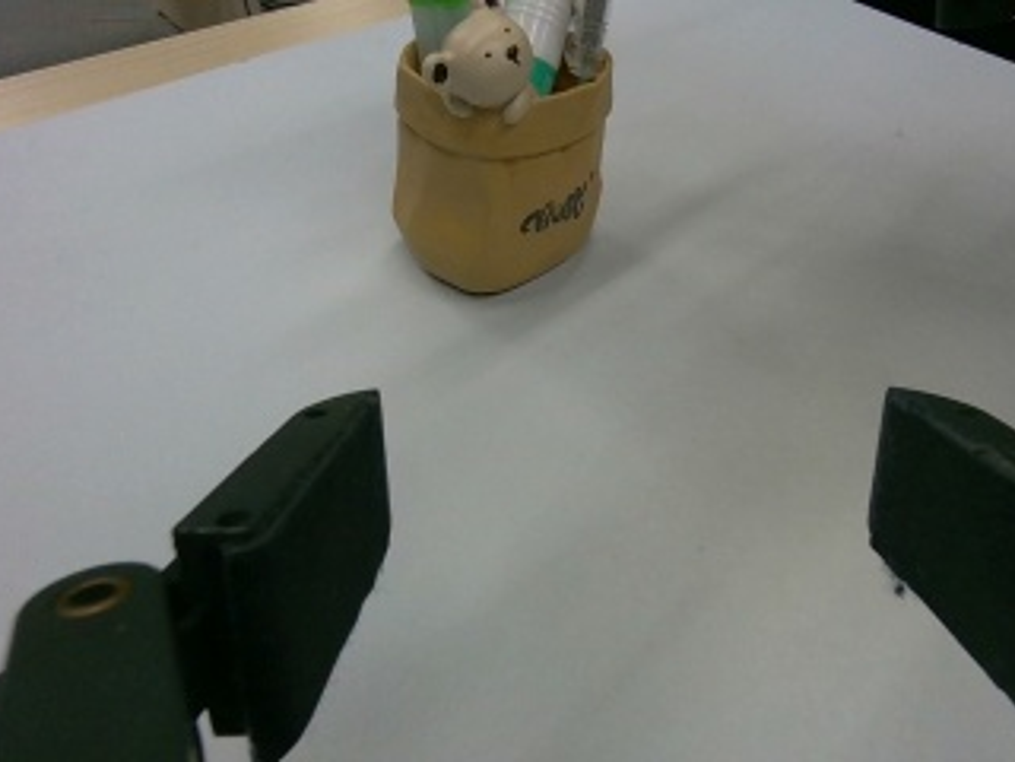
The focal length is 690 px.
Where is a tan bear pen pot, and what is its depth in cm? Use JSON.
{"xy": [496, 182], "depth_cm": 23.4}
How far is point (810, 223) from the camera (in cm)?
32.4
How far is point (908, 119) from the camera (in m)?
0.40
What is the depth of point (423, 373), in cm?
24.4
